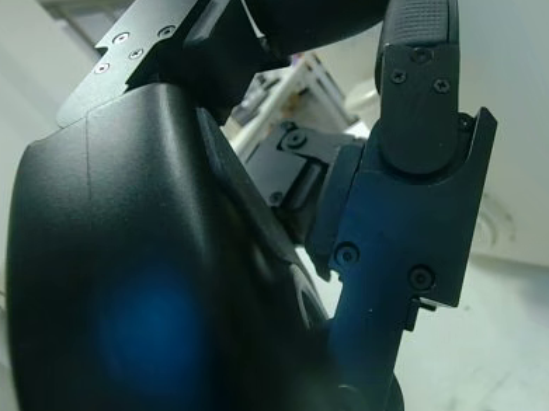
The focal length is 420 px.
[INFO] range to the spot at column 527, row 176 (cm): 13.5
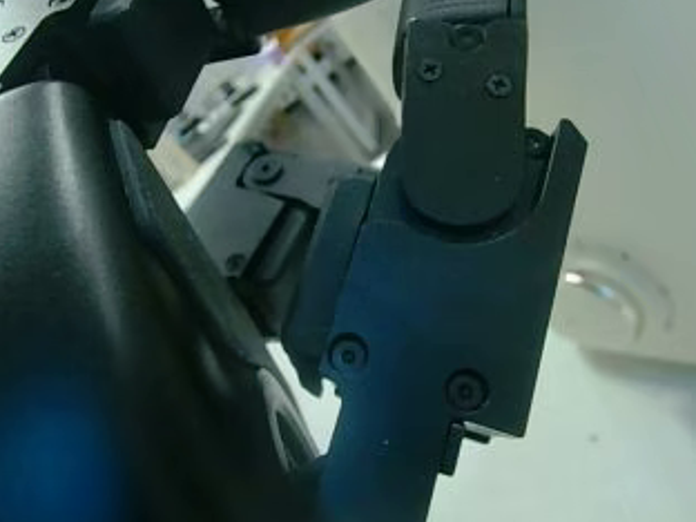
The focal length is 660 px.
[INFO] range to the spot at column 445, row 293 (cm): 7.4
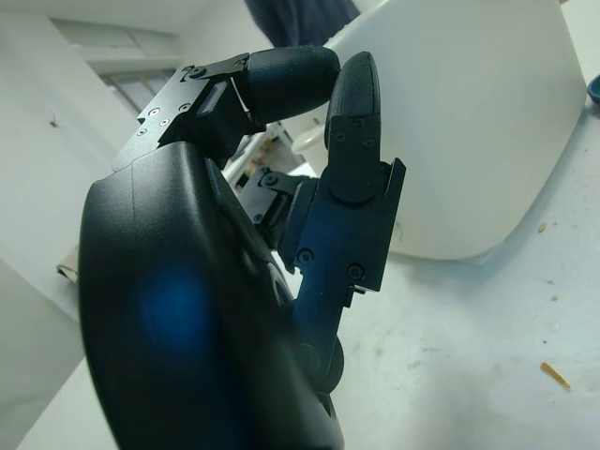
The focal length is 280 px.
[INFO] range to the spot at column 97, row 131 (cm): 167.0
